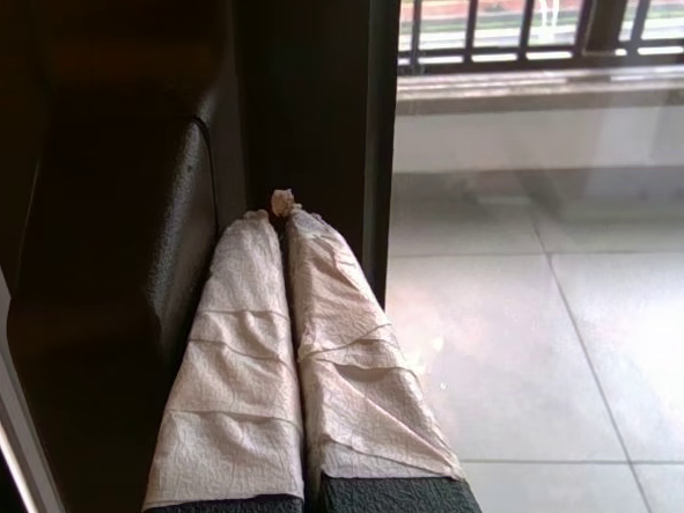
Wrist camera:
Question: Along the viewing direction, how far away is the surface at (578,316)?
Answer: 1656 millimeters, roughly.

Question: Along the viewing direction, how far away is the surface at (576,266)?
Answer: 1765 millimeters, roughly.

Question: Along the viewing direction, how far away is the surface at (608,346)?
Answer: 1591 millimeters, roughly.

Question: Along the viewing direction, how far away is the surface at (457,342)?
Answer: 1590 millimeters, roughly.

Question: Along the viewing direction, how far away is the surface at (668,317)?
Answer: 1658 millimeters, roughly.

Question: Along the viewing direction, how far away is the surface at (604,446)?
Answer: 1408 millimeters, roughly.

